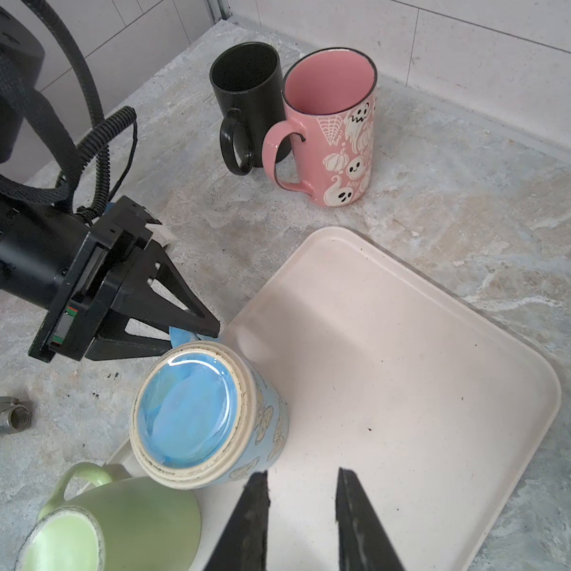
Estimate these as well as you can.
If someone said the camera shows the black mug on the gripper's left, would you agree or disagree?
agree
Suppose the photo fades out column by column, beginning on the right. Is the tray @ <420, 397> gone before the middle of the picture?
yes
